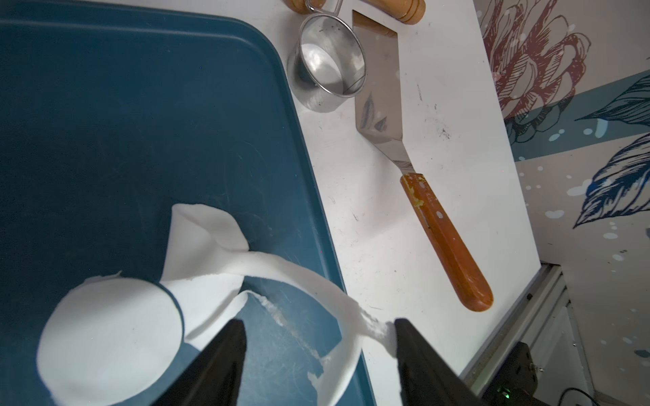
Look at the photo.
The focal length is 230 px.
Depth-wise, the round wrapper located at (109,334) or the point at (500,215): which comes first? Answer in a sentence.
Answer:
Of the round wrapper located at (109,334) and the point at (500,215), the shallower in depth is the round wrapper located at (109,334).
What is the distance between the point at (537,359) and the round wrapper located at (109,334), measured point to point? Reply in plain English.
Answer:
Straight-line distance, the point at (537,359) to the round wrapper located at (109,334): 56.3 cm.
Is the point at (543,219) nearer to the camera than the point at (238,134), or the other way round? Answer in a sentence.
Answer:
Looking at the point at (238,134) and the point at (543,219), what sits nearer the lens is the point at (238,134).
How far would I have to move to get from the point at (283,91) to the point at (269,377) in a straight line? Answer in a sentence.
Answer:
Between the point at (283,91) and the point at (269,377), the distance is 21.5 cm.
